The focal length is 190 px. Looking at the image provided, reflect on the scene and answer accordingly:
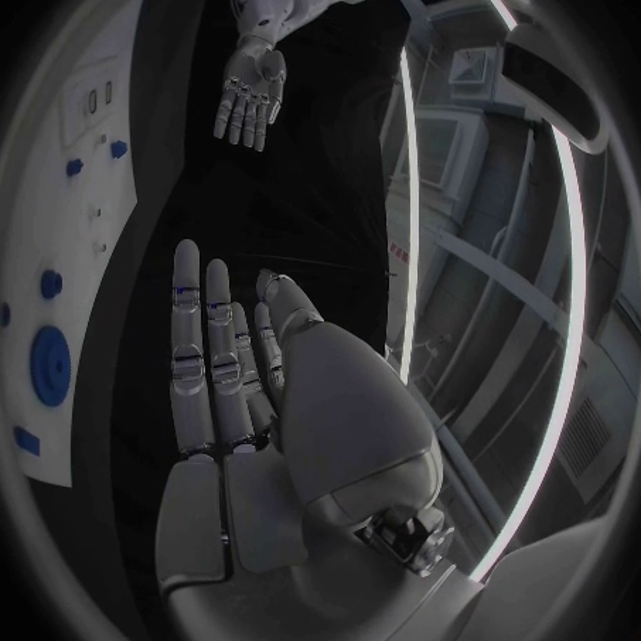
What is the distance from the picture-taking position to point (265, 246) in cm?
69.9

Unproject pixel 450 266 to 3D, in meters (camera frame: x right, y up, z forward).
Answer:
(1.439, 0.475, 1.781)

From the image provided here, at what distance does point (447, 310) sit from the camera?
1815 millimetres

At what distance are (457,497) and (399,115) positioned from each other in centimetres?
350.5

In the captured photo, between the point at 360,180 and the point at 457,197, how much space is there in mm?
1464

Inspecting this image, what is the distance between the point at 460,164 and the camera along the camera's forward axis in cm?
144.1

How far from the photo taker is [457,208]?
5.148ft

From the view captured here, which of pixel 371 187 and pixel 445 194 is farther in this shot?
pixel 445 194

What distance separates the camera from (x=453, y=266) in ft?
5.77

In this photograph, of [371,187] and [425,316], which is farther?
[425,316]

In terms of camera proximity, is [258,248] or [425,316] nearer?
[258,248]

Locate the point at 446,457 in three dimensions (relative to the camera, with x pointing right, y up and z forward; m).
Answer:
(1.241, -1.086, 1.446)

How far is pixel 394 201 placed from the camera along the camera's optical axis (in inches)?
77.79

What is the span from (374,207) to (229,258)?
745 millimetres

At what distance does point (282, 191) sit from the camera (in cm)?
68.3

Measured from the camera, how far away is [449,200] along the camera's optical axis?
1.59m

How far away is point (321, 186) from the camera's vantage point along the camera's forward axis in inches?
29.51

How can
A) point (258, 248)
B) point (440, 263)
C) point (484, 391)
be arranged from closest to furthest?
point (258, 248), point (484, 391), point (440, 263)

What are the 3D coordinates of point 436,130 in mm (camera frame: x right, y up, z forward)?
(1326, 1736, 1514)

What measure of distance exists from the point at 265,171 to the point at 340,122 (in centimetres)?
47.7

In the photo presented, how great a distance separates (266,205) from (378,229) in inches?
22.70

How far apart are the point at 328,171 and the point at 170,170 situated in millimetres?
626

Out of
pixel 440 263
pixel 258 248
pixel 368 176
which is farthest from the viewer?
pixel 440 263
